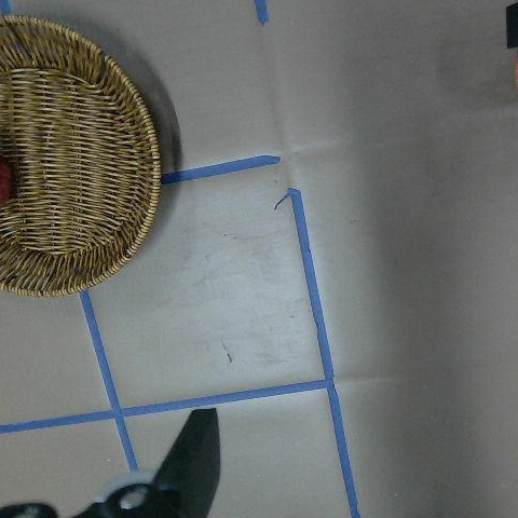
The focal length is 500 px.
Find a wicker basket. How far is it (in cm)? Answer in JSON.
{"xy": [56, 107], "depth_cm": 47.2}
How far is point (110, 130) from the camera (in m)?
0.474
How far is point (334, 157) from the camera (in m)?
0.474
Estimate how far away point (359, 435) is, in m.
0.527
